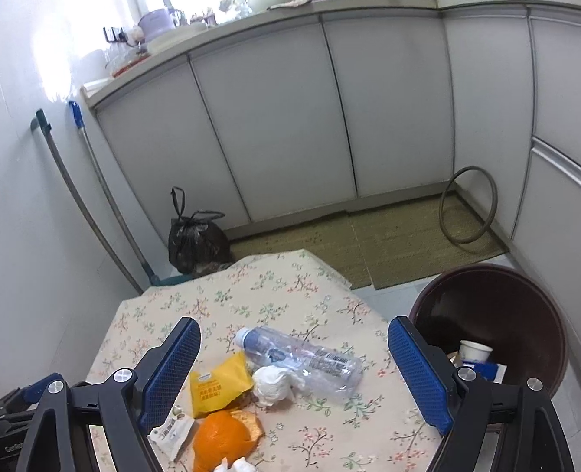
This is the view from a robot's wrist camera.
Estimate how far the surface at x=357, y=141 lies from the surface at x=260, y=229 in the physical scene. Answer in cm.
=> About 47.9cm, straight-line.
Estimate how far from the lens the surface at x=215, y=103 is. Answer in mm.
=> Approximately 717mm.
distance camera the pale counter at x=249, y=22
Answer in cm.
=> About 56.1cm from the camera.
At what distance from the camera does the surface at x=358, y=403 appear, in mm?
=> Looks like 272mm.
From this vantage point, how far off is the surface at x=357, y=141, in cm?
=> Looks like 81.1cm.
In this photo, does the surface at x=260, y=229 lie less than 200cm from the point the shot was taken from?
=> yes
